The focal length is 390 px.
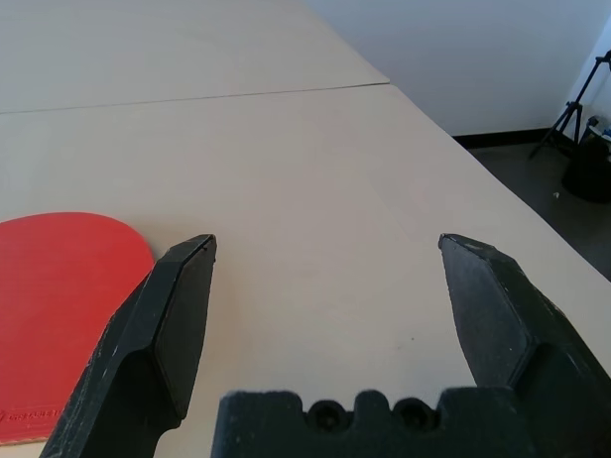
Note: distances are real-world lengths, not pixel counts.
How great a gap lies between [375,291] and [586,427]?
139 millimetres

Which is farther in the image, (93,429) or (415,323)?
(415,323)

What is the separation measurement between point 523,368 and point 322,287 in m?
0.133

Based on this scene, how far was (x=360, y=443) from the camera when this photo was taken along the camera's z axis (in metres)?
0.059

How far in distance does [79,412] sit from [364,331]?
143 millimetres

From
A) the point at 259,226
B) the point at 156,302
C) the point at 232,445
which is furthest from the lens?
the point at 259,226

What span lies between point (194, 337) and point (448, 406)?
0.064 metres

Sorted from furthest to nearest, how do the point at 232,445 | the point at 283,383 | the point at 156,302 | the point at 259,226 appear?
the point at 259,226 > the point at 283,383 > the point at 156,302 > the point at 232,445

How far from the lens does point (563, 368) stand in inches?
2.98

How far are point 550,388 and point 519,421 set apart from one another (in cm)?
2.4

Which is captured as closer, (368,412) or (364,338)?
(368,412)

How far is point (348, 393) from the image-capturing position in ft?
0.551

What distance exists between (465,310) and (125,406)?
0.087m

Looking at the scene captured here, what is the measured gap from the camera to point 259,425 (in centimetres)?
6.1

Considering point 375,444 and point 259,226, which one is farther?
point 259,226

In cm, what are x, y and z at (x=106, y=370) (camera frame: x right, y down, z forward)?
(-3.7, 2.6, 7.1)

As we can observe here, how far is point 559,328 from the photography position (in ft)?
0.264

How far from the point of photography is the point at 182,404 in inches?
3.49

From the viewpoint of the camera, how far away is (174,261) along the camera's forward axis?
3.87 inches

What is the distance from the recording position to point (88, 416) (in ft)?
0.211

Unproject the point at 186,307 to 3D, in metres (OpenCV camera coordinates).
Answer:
(-0.029, 0.019, 0.096)

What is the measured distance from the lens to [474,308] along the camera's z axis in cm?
10.4

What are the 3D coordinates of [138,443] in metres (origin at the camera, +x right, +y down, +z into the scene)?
(-0.033, 0.043, 0.077)
